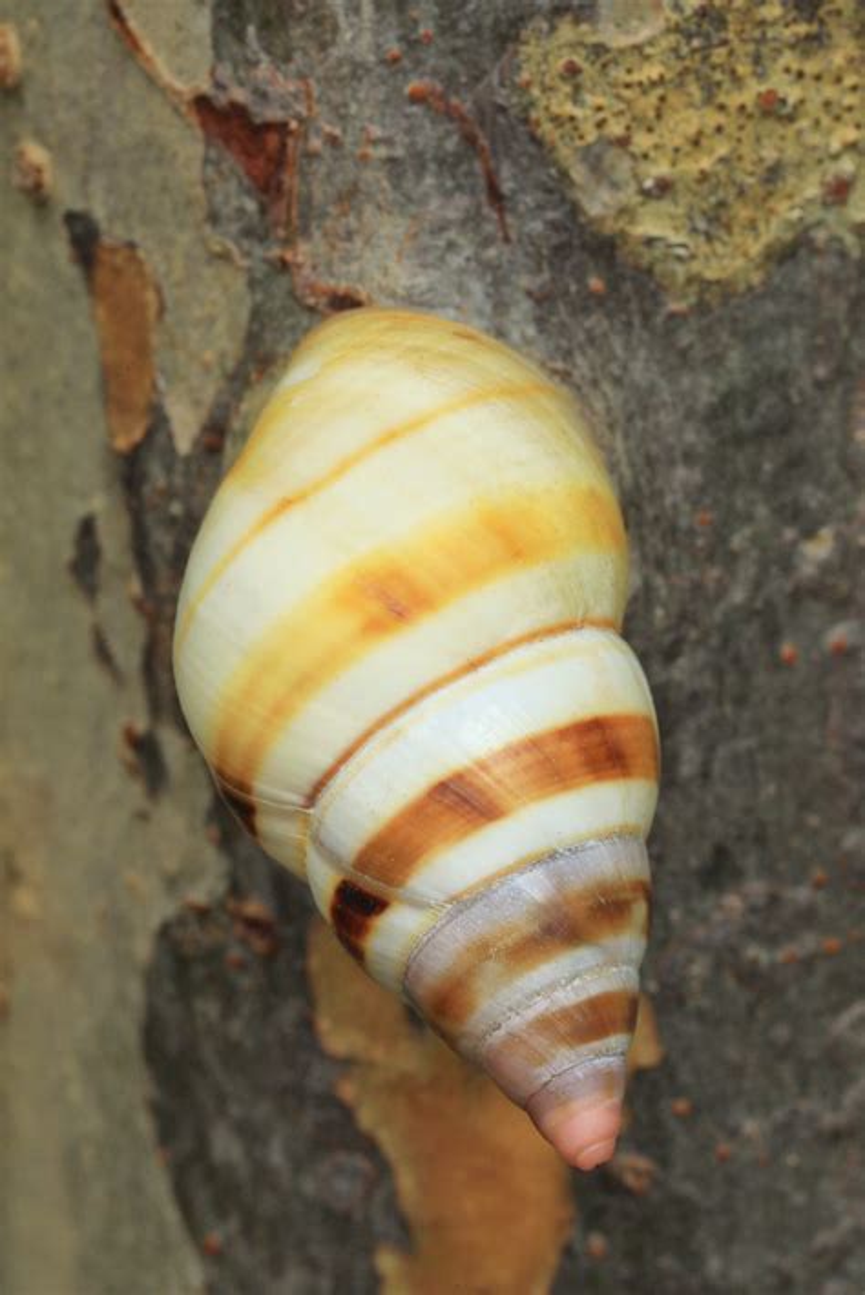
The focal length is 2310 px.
is the liguus fasciatus shell seen at x=438, y=697 over 1 cm wide yes
How long is the liguus fasciatus shell seen at x=438, y=697, as best you can tell? Reply in plain English. My estimate is 5.1 cm.
